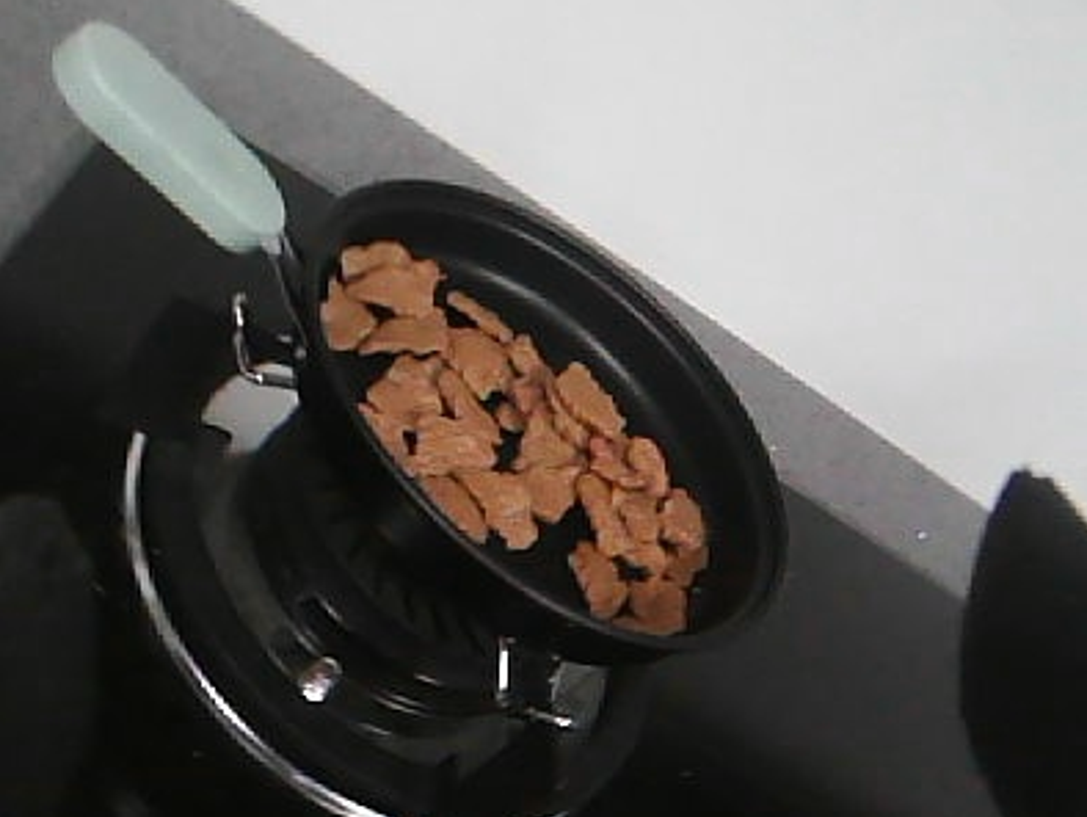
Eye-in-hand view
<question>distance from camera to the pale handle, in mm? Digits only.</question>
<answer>294</answer>
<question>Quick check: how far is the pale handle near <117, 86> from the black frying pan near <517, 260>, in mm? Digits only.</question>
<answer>169</answer>
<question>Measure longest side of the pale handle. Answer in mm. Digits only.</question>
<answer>64</answer>
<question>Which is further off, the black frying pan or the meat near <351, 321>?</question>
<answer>black frying pan</answer>
